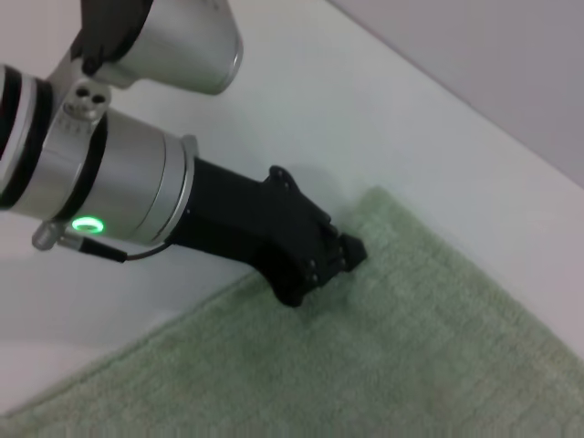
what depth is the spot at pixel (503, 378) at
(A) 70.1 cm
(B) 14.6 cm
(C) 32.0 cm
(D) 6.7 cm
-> C
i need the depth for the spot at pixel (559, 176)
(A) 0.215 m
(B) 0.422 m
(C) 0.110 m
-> B
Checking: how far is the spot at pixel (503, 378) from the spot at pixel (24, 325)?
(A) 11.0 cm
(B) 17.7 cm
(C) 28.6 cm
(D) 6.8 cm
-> C
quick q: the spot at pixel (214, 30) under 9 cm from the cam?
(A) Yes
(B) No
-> B
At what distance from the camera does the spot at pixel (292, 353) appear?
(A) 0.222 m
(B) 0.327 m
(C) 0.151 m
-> B
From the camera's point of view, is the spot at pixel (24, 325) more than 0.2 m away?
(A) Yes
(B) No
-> A
